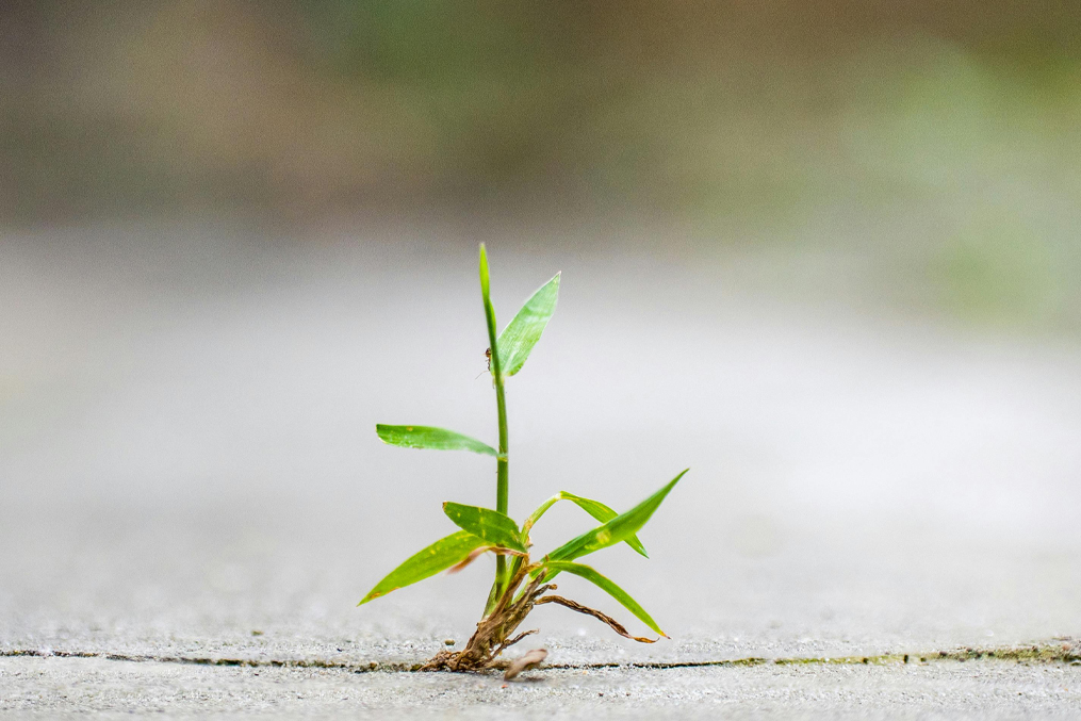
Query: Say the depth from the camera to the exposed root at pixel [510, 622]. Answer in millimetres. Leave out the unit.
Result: 255
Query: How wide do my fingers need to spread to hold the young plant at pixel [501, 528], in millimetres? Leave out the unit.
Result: 67
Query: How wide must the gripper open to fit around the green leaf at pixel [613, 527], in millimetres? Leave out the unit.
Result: 4
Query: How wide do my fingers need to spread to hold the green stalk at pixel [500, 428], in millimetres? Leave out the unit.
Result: 2
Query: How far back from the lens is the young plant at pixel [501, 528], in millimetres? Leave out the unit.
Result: 244
